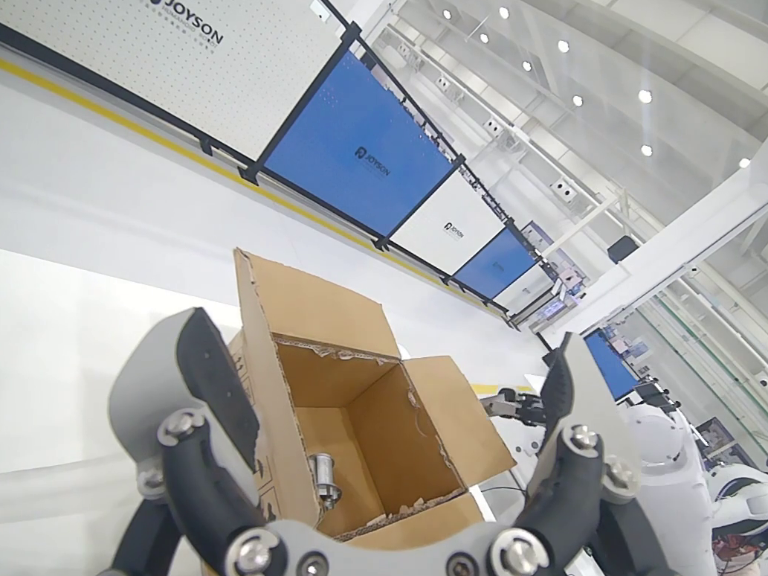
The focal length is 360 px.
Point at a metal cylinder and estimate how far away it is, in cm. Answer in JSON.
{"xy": [321, 462], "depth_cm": 50.0}
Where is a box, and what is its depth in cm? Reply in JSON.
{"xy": [407, 432], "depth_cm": 57.4}
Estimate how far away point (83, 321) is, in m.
0.43
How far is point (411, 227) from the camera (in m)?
3.50
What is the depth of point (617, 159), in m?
5.97
